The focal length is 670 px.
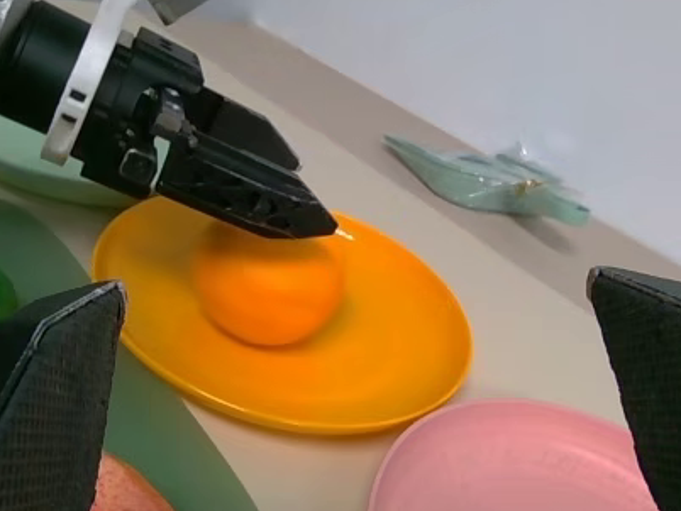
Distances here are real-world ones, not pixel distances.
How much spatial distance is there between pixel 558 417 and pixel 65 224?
0.899 ft

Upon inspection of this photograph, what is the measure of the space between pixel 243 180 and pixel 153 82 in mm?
51

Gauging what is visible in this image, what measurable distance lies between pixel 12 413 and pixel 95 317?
27 mm

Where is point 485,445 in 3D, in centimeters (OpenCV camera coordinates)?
(6.3, 8.3, 29.8)

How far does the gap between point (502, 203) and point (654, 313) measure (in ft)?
1.780

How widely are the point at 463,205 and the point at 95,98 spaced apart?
39.9cm

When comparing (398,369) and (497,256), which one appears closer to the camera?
(398,369)

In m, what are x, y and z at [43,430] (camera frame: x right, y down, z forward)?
(-0.031, 0.018, 0.068)

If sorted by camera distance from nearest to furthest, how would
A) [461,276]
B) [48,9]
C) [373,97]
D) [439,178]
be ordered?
[48,9]
[461,276]
[439,178]
[373,97]

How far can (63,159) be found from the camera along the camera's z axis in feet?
0.837

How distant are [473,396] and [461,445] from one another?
2.04 inches

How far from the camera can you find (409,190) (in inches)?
22.82

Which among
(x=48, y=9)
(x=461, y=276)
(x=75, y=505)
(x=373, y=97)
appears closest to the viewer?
(x=75, y=505)

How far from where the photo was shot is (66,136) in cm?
24.8

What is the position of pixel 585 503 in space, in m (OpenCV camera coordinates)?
(0.103, 0.105, 0.290)

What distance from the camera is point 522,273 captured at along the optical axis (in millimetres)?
505

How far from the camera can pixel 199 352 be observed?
0.289 metres

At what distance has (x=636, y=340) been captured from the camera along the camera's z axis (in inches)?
3.63

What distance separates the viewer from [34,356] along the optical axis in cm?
6.8

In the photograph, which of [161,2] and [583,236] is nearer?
[161,2]

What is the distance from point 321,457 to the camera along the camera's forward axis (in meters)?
0.269

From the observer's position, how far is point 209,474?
242 mm
